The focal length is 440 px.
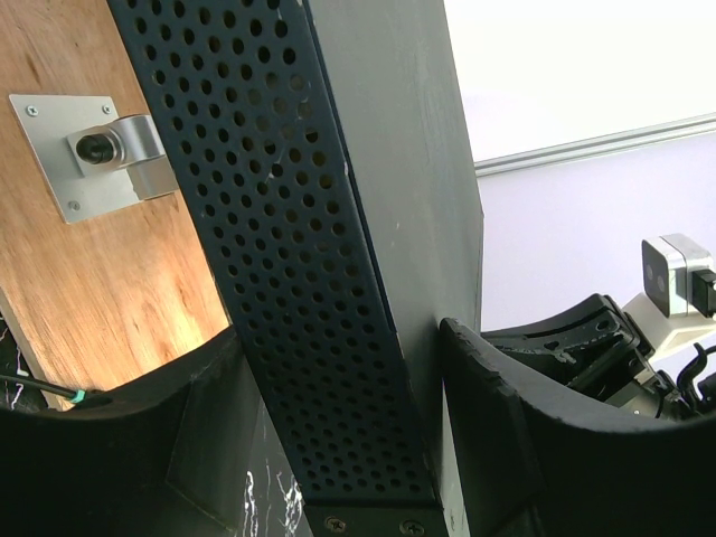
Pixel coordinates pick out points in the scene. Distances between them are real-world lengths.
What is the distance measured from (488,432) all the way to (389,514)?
0.148ft

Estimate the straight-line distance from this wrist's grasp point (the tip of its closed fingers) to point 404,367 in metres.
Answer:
0.049

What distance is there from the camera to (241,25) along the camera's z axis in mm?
81

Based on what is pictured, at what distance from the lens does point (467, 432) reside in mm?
116

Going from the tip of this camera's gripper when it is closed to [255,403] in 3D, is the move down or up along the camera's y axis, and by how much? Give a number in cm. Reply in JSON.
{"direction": "down", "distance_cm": 2.0}

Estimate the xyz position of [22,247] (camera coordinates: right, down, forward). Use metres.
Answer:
(-0.244, -0.018, 0.312)

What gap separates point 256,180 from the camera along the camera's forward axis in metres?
0.093

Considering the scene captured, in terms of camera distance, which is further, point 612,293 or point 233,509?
point 612,293

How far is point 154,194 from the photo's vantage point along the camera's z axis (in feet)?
1.185

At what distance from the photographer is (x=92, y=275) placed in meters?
0.363

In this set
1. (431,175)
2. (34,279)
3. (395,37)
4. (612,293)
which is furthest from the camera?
(612,293)

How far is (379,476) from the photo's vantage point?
118 mm

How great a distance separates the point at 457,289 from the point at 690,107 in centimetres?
97.5

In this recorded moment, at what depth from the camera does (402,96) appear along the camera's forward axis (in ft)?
0.489

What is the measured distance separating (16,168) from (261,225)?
0.324m

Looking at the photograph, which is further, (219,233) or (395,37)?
(395,37)

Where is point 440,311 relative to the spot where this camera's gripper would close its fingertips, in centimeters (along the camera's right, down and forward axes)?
(3.0, -0.6, 0.5)

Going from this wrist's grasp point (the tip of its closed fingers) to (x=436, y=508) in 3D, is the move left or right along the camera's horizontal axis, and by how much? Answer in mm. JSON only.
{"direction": "right", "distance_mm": 23}

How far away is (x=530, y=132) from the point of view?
0.931m

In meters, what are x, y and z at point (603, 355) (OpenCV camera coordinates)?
(0.149, 0.050, 0.264)

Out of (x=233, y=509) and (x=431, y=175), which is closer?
(x=233, y=509)

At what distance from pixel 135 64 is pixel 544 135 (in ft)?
3.225

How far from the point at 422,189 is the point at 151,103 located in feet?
0.312

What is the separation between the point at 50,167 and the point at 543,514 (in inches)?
15.82

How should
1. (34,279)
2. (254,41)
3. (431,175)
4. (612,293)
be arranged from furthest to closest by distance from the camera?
(612,293) → (34,279) → (431,175) → (254,41)

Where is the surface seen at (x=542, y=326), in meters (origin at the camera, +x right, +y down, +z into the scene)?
(0.126, 0.037, 0.301)

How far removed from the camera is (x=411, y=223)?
13.2cm
